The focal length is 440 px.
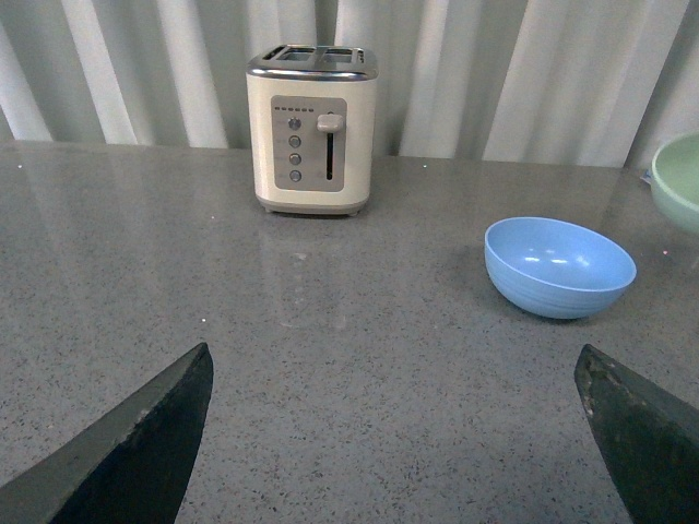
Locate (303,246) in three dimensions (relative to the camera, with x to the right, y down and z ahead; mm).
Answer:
(-54, -26, 509)

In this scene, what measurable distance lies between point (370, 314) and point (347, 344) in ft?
0.154

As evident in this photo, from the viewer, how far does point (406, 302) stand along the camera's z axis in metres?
0.418

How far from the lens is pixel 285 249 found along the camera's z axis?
1.650 ft

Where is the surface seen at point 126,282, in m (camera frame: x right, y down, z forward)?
(-0.224, 0.014, 0.436)

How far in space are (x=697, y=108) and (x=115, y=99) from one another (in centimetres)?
99.1

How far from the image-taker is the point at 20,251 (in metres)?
0.481

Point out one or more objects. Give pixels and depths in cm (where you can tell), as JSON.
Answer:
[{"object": "green bowl", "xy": [679, 185]}, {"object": "blue bowl", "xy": [559, 265], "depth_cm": 45.3}]

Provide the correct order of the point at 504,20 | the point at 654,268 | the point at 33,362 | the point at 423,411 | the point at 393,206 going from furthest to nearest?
the point at 504,20 → the point at 393,206 → the point at 654,268 → the point at 33,362 → the point at 423,411

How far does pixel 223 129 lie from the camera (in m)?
0.794

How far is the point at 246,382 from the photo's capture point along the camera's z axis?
32.6 centimetres

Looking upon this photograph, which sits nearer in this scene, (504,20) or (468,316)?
(468,316)

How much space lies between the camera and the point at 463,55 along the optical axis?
2.281ft

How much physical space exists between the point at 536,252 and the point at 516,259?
2.5 cm

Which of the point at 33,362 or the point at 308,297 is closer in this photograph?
the point at 33,362

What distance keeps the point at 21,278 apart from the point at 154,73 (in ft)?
1.571

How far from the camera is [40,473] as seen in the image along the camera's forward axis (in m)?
0.062

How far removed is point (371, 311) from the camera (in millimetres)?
405
